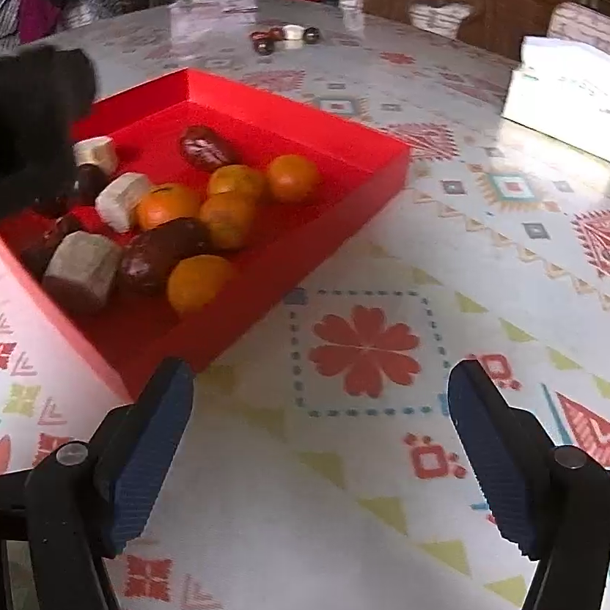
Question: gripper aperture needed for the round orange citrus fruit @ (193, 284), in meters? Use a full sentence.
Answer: The real width of the round orange citrus fruit @ (193, 284) is roughly 0.031 meters.

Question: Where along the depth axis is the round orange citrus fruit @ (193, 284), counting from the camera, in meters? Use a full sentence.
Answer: As far as I can tell, the round orange citrus fruit @ (193, 284) is 0.189 meters from the camera.

